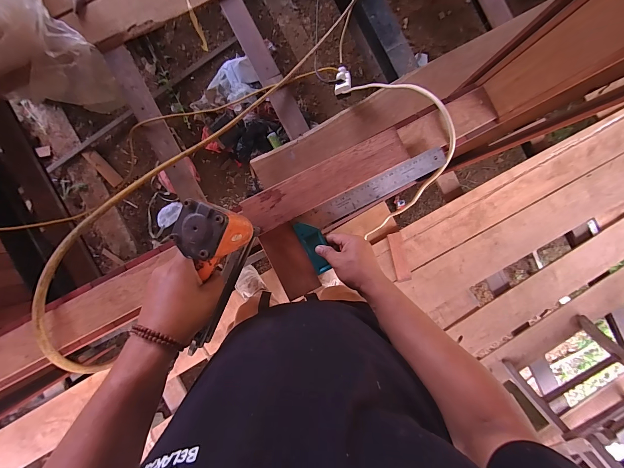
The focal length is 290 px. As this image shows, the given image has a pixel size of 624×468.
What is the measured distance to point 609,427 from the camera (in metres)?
0.829

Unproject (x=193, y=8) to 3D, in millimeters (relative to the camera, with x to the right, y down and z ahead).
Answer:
(-448, -852, 1093)

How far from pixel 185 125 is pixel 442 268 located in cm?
175.1

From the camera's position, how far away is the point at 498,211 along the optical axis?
1.285 meters

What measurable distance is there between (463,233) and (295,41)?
164.1 cm

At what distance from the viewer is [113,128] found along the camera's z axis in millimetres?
1865

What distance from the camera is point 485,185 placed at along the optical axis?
4.237 feet

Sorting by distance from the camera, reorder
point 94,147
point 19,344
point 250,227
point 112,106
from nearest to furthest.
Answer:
point 250,227
point 19,344
point 112,106
point 94,147

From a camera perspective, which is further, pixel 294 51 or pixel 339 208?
pixel 294 51

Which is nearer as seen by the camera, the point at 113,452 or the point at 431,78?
the point at 113,452

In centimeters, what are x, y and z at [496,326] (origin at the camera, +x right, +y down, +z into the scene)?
(82.0, 41.0, 128.5)

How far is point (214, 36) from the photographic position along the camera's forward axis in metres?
1.885

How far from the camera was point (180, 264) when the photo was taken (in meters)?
0.336

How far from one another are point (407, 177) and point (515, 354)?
121.0 centimetres

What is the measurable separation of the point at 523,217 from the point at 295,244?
1280 mm

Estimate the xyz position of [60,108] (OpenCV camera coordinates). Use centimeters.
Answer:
(-158.4, -78.8, 182.3)

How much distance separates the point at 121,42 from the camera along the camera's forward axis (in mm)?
1084

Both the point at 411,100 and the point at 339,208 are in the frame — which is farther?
the point at 411,100

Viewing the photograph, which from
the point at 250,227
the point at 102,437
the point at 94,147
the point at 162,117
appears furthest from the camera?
the point at 94,147

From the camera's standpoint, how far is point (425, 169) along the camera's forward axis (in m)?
0.520

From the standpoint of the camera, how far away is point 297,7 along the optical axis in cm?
191.2

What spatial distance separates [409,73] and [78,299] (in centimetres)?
128.7

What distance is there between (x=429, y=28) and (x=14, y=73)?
7.518 ft
